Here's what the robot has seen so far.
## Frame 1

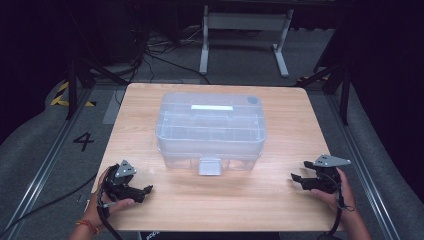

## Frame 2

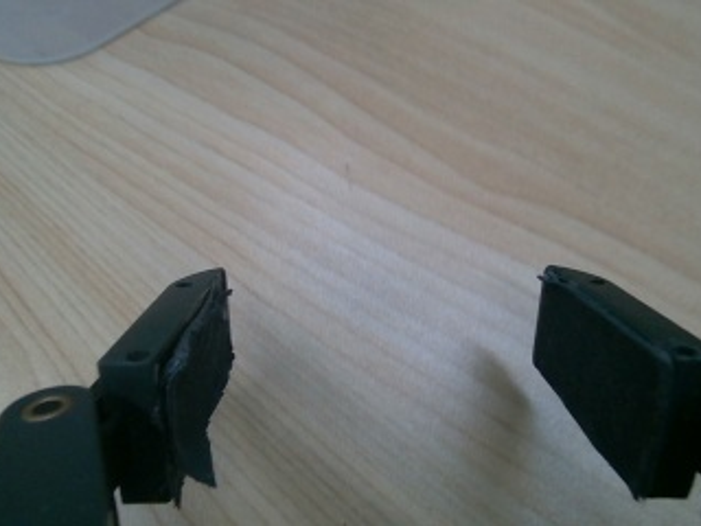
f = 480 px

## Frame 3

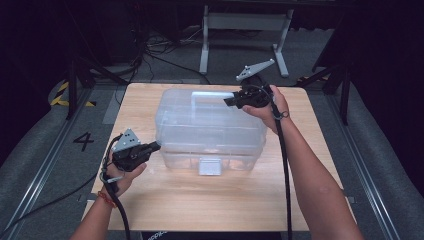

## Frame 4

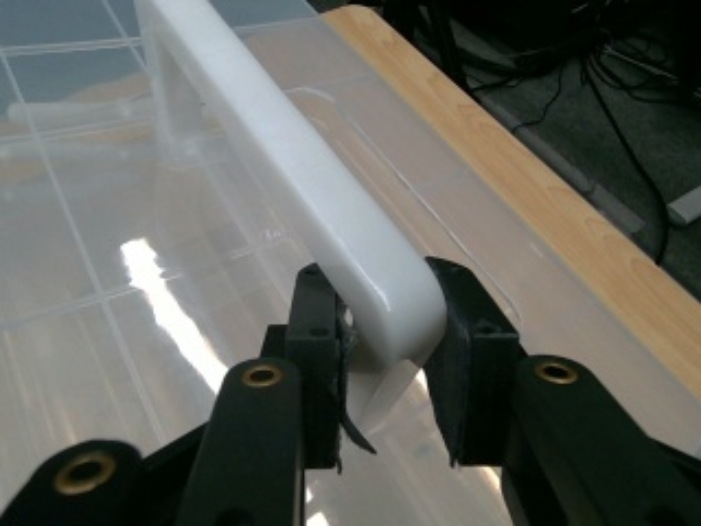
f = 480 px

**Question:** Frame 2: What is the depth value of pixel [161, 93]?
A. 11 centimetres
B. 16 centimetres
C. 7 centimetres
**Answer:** B

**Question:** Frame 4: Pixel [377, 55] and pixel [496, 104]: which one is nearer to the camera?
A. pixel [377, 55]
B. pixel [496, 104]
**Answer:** A

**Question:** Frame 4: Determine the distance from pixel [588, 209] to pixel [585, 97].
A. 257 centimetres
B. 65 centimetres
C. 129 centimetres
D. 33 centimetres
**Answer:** C

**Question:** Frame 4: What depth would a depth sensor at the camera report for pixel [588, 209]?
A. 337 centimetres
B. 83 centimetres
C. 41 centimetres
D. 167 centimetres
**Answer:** C

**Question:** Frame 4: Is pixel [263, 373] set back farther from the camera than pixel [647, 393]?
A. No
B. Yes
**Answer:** A

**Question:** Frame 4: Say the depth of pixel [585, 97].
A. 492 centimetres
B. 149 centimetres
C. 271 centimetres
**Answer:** B

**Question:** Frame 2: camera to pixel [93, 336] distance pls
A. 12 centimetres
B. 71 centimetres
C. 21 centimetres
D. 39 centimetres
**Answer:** A

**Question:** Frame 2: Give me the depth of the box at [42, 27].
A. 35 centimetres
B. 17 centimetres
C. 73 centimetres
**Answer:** B

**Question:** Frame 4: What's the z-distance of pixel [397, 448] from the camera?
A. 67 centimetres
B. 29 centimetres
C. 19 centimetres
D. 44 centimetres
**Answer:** B

